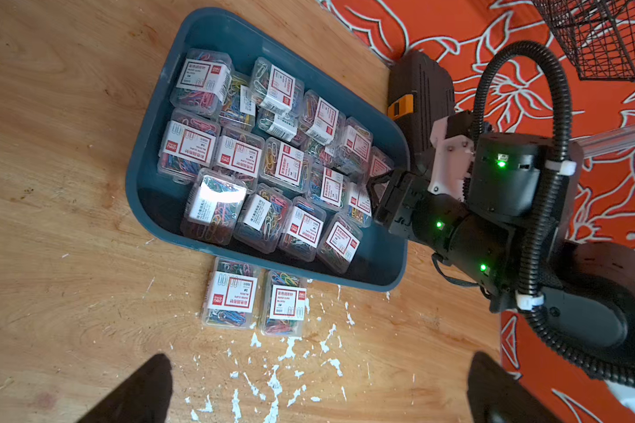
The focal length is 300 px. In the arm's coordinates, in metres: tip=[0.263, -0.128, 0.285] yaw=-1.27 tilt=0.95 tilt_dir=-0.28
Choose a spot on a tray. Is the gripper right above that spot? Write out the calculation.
Tray: pixel (212, 28)
Going straight down, the gripper lands at: (158, 318)
Gap right in the image ~ 0.006 m
Gap up in the image ~ 0.293 m
Image right, in the arm's axes = (cos(yaw), sin(yaw)) = (cos(-1.27), sin(-1.27)) = (0.296, -0.955)
Image up, in the arm's axes = (-sin(yaw), cos(yaw)) = (0.955, 0.296)
Move = gap right * image right + gap up * image up = 0.006 * (0.296, -0.955) + 0.293 * (0.955, 0.296) = (0.282, 0.081) m
Goal = tip + move = (0.263, -0.128) + (0.282, 0.081) = (0.545, -0.047) m
Distance to move = sqrt(0.282**2 + 0.081**2) = 0.293 m
Lined up (within 0.02 m)? 0.293 >= 0.02, so no
